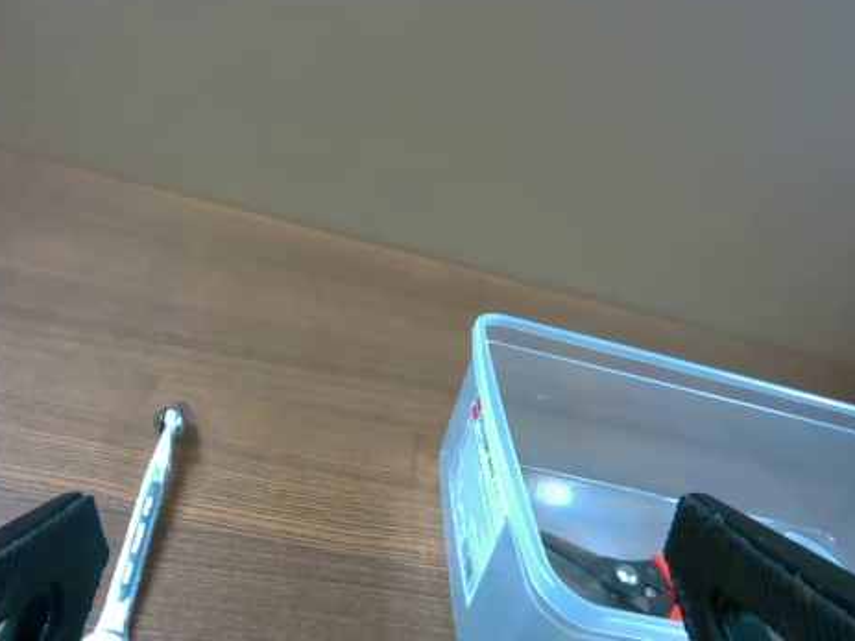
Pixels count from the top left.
### In image coordinates where y increases downward, which object has the bigger y value: the wrench @ (170, 420) or the pliers @ (621, 584)?
The pliers

### If a caption for this image read 'the wrench @ (170, 420) is on the right, the pliers @ (621, 584) is on the left', would the caption contain an error?
Yes

### Suppose the picture is mirrored top-to-bottom. Is the pliers @ (621, 584) then to the left or right of the wrench @ (170, 420)?
Right

### Which way does the container @ (601, 427) travel if it's shoved inward, toward the photo's middle, left or right?
Left

